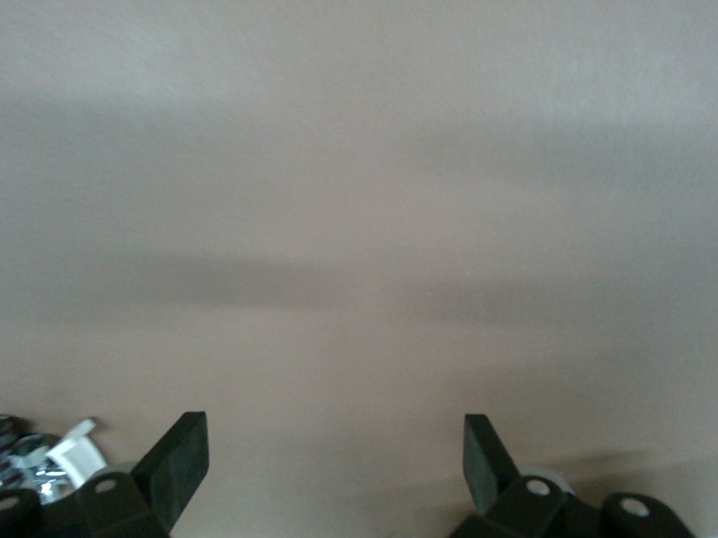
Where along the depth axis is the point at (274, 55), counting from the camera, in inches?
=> 9.7
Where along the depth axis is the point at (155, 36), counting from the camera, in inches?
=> 9.6
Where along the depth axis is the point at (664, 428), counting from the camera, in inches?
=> 13.3
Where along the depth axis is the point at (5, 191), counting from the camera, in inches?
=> 10.9
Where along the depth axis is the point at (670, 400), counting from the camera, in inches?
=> 12.9
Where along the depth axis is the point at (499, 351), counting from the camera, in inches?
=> 12.4
